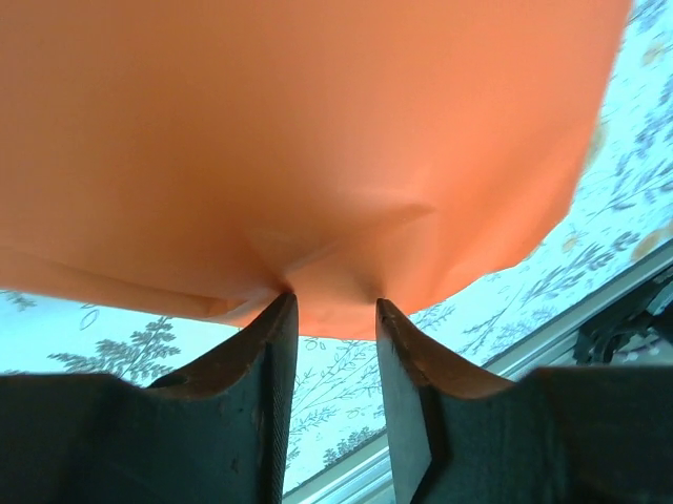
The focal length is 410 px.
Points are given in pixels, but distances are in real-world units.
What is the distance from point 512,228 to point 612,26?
8.9 centimetres

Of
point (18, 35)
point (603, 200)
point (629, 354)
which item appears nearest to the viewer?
point (18, 35)

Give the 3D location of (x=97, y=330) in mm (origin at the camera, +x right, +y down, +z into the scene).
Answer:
(-81, 27, 141)

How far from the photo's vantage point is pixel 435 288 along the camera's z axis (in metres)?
0.196

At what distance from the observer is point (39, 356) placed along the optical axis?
0.137m

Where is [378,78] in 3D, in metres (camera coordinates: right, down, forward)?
(0.014, -0.053, 0.124)

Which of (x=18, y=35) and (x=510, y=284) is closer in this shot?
(x=18, y=35)

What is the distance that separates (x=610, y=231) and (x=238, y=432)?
0.942ft

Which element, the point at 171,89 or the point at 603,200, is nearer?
the point at 171,89

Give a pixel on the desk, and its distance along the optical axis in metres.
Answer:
(337, 389), 0.231 metres

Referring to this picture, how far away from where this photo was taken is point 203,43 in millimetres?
101

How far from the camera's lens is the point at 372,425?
277mm

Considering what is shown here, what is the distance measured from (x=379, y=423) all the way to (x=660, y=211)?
0.247 meters

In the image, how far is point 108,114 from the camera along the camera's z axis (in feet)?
0.332

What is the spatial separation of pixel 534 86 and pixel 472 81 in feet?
0.103

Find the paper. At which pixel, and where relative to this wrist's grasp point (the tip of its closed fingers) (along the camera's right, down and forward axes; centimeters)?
[315, 137], offset (-0.6, -5.4, -2.3)

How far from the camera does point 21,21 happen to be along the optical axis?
0.285 ft

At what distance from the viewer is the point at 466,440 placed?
0.052 metres

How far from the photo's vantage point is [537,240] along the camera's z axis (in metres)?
0.225
